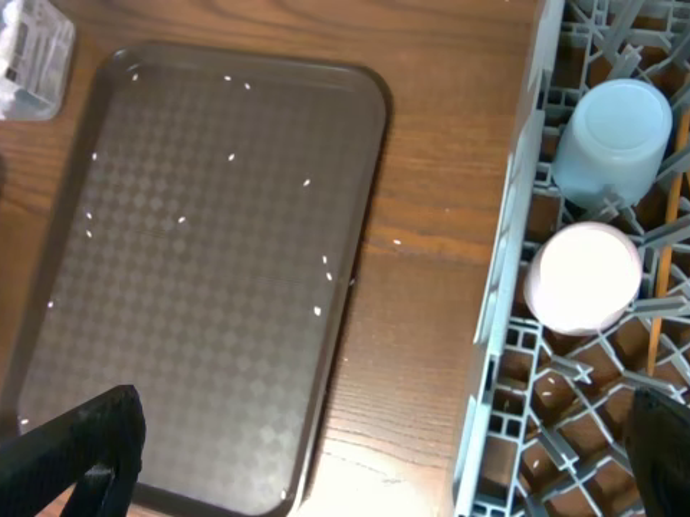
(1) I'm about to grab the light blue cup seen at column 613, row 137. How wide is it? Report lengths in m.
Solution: 0.061 m wide.
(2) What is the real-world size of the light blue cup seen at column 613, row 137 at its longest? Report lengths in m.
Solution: Maybe 0.093 m.
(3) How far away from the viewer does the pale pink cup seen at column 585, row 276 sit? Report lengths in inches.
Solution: I'd say 10.8 in.
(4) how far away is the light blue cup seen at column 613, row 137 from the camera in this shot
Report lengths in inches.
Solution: That's 11.1 in.
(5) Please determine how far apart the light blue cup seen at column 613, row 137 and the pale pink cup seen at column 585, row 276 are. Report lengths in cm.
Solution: 8.7 cm or so.
